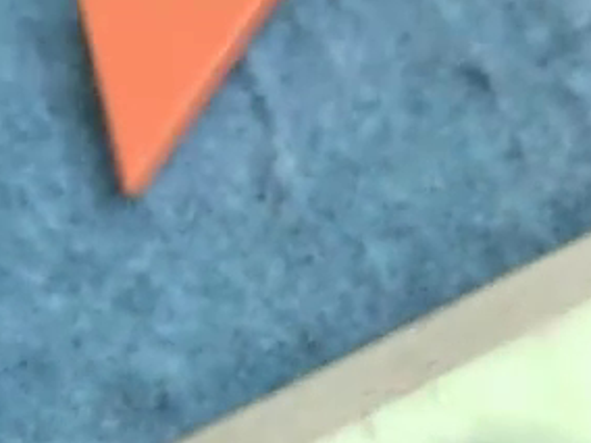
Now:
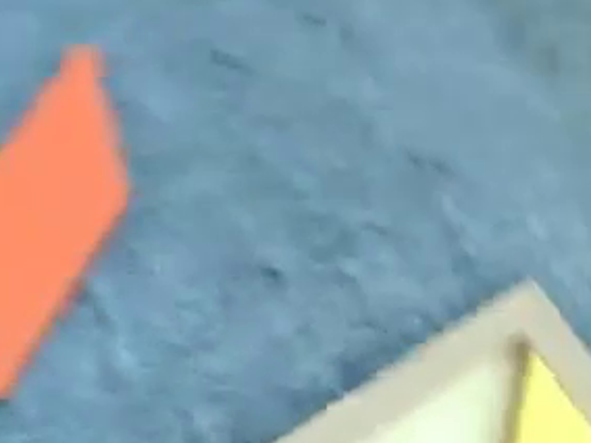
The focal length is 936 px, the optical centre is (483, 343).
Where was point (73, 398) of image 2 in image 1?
[220, 204]
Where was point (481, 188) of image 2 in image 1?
out of view
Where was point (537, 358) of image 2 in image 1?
out of view
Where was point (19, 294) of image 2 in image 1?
[166, 61]
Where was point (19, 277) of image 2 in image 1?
[168, 39]
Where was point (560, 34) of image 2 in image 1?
out of view
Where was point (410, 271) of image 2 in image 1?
out of view
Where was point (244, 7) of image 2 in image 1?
out of view
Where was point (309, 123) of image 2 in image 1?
out of view
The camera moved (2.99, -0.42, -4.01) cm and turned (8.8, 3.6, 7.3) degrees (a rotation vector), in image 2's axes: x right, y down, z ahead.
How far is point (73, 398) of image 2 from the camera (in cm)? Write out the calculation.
Match in image 1: (220, 204)
Lens distortion: small
Corrected for the turn = (220, 204) rotated by (-8.8, -3.6, -7.3) degrees = (151, 386)
Shift in x = 151 - 73 = 78 px
Pixels from centre = 151 - 483 = -332 px
Depth = (focal length * move right - pixels from centre * move ahead) / shift = (936 * 2.99 - (-332) * (-4.01)) / 78 = (2798.64 - 1331.32) / 78 = 1467.32 / 78 = 18.8 cm
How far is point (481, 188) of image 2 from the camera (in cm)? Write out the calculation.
Match in image 1: out of view, so can't triangulate
Depth by eye ≈ 21.6 cm
